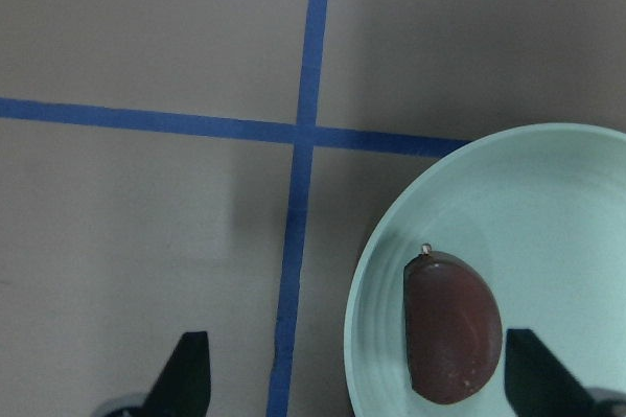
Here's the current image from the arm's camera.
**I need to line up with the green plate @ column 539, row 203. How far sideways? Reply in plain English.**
99 millimeters to the right to line up with the green plate @ column 539, row 203.

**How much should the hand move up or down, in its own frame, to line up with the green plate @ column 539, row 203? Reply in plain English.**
Just 31 millimeters up.

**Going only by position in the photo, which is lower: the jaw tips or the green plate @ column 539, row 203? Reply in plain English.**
In the photo, the jaw tips appear lower than the green plate @ column 539, row 203.

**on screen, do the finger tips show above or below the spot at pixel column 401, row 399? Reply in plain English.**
The finger tips appear above the spot at pixel column 401, row 399 in the picture.

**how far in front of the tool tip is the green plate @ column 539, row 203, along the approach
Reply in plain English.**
That'd be 84 millimeters.

